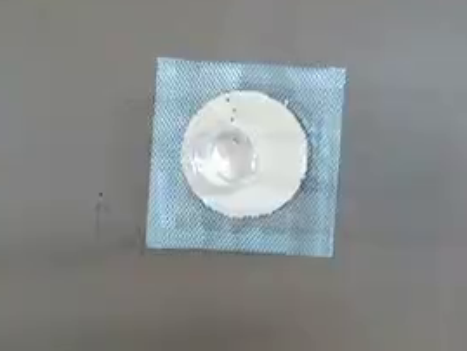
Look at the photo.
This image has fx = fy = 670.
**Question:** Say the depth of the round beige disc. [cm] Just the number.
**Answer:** 43.8

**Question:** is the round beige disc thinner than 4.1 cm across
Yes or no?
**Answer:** no

